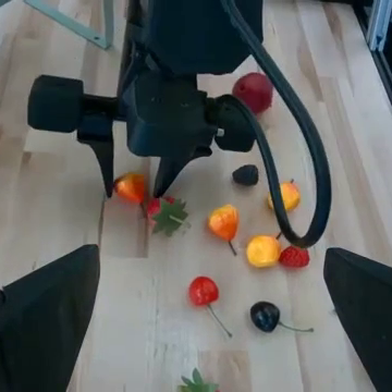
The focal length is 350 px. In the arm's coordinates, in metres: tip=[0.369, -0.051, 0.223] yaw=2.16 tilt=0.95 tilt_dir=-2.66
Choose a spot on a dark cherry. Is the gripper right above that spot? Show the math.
Dark cherry: at (265, 316)
Going straight down, the gripper lands at: (159, 366)
Gap right in the picture ~ 0.085 m
Gap up in the picture ~ 0.037 m
Picture right, in the arm's axes = (cos(yaw), sin(yaw)) = (cos(2.16), sin(2.16)) = (-0.556, 0.831)
Picture up, in the arm's axes = (-sin(yaw), cos(yaw)) = (-0.831, -0.556)
Move = gap right * picture right + gap up * picture up = 0.085 * (-0.556, 0.831) + 0.037 * (-0.831, -0.556) = (-0.078, 0.050) m
Target = tip + move = (0.369, -0.051) + (-0.078, 0.050) = (0.291, -0.001) m
Length of the move = sqrt((-0.078)**2 + 0.050**2) = 0.093 m
Lined up (within 0.02 m)? 0.093 >= 0.02, so no
